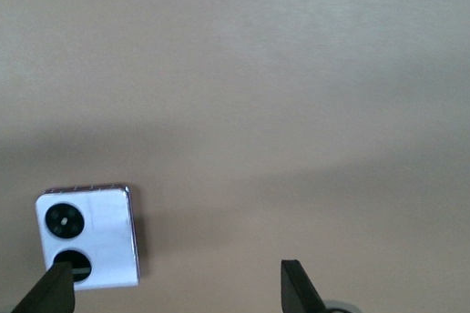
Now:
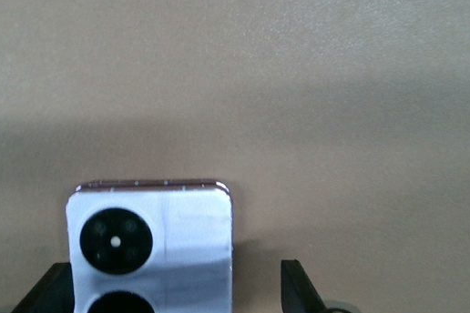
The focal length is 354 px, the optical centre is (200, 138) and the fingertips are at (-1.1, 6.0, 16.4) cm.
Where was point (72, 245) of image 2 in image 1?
[40, 225]
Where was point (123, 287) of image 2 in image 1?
[71, 246]
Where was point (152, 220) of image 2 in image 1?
[83, 209]
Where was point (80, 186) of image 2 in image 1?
[45, 191]
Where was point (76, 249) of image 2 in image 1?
[43, 227]
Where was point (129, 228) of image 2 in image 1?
[71, 214]
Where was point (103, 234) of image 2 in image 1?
[57, 217]
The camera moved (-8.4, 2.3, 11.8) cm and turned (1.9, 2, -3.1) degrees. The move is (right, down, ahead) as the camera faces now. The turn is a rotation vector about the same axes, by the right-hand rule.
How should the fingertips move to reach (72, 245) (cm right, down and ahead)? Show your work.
In image 1: (40, 225)
Lens distortion: small
Without the rotation = (40, 225) rotated by (-1.9, -2, 3.1) degrees = (18, 230)
Shift in x = 18 − 72 = -54 px
Pixels from centre = 18 − 200 = -182 px
Depth = (focal length × move right − pixels from centre × move ahead) ÷ shift = (354 × (-8.4) − (-182) × 11.8) ÷ (-54) = (-2973.6 − (-2147.6)) ÷ (-54) = -826 ÷ (-54) = 15.3 cm
Right of the camera = (x − centre x) × depth ÷ focal length = (72 − 200) × 15.3 ÷ 354 = -5.5 cm
Down from the camera = (y − centre y) × depth ÷ focal length = (245 − 138) × 15.3 ÷ 354 = 4.6 cm
Offset = (right, down, depth) − fingertips = (-5.5, 4.6, 15.3) − (-1.1, 6.0, 16.4) = (-4.4, -1.4, -1.1) cm
Between the fingers? maybe
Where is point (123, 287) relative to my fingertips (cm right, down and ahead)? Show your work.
In image 1: (71, 246)
Lens distortion: small
Without the rotation = (71, 246) rotated by (-1.9, -2, 3.1) degrees = (49, 253)
Shift in x = 49 − 123 = -74 px
Pixels from centre = 49 − 200 = -151 px
Depth = (focal length × move right − pixels from centre × move ahead) ÷ shift = (354 × (-8.4) − (-151) × 11.8) ÷ (-74) = (-2973.6 − (-1781.8)) ÷ (-74) = -1191.8 ÷ (-74) = 16.1 cm
Right of the camera = (x − centre x) × depth ÷ focal length = (123 − 200) × 16.1 ÷ 354 = -3.5 cm
Down from the camera = (y − centre y) × depth ÷ focal length = (287 − 138) × 16.1 ÷ 354 = 6.8 cm
Offset = (right, down, depth) − fingertips = (-3.5, 6.8, 16.1) − (-1.1, 6.0, 16.4) = (-2.4, 0.8, -0.3) cm
Between the fingers? maybe
